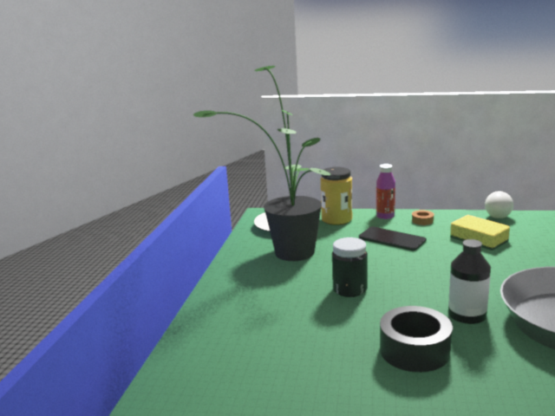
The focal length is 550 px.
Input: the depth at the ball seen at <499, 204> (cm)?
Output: 128.7 cm
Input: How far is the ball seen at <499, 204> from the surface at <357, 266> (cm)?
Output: 50.9 cm
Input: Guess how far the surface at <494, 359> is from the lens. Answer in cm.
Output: 80.4 cm
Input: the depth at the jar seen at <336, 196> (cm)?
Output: 131.3 cm
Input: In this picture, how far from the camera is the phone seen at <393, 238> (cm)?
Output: 122.7 cm
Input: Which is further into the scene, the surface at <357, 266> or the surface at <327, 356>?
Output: the surface at <357, 266>
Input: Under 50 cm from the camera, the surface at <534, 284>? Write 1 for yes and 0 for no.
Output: 0
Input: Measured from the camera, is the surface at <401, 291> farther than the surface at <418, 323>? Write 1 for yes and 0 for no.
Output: 1
